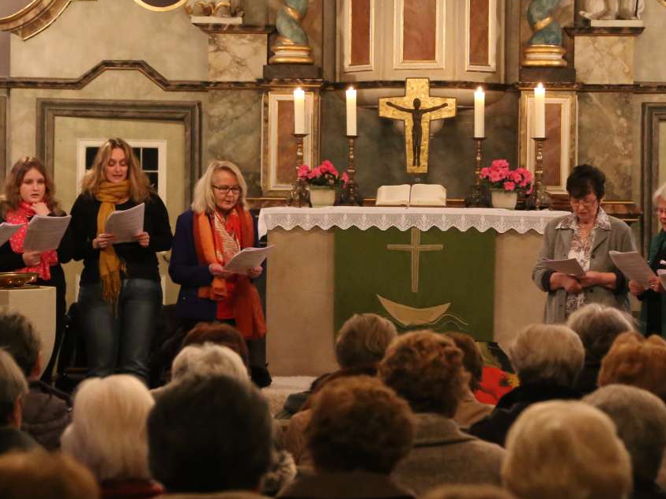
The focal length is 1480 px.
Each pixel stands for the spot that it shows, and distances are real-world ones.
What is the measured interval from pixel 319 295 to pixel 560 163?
2959 millimetres

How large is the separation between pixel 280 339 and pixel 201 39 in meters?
3.65

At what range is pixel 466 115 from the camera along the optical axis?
1296cm

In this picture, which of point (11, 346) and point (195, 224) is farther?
point (195, 224)

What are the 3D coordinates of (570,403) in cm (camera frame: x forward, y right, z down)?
(275, 44, 29)

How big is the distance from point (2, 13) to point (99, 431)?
1150 centimetres

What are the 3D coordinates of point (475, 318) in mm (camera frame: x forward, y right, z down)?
(10509, 1014, 490)

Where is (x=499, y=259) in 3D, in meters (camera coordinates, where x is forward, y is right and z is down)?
(10.54, 1.19, 0.07)

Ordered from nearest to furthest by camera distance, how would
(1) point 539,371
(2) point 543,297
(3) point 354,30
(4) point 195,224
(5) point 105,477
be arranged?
(5) point 105,477 < (1) point 539,371 < (4) point 195,224 < (2) point 543,297 < (3) point 354,30

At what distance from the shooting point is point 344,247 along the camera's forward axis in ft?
34.9

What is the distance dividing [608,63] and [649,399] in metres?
9.75

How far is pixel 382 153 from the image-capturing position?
1312 cm

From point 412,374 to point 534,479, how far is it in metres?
1.29

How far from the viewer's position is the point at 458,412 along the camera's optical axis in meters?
4.91

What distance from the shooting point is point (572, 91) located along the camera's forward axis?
1262 centimetres

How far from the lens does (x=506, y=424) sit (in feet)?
14.5

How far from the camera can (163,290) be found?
13.4m

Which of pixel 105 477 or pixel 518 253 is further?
pixel 518 253

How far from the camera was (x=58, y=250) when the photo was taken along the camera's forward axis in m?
8.08

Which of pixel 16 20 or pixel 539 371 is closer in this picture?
pixel 539 371

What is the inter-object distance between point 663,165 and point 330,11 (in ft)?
10.6

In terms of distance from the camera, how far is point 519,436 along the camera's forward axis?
2.71 m

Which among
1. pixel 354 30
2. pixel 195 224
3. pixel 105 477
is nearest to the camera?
pixel 105 477
